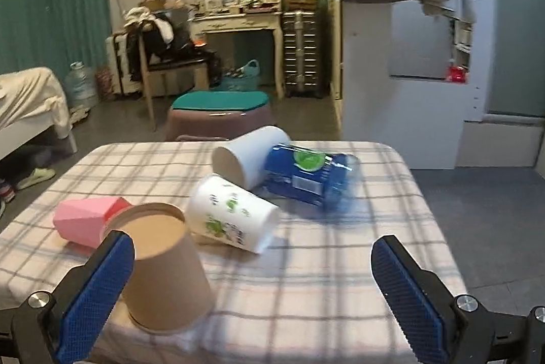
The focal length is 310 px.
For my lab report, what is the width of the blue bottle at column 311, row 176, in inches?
~2.4 in.
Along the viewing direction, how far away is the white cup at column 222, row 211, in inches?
~12.1 in.
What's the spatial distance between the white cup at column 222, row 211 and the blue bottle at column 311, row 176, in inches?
~4.5 in.
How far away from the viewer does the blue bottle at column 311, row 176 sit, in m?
~0.356 m.
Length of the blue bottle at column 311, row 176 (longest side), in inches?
~4.3 in.
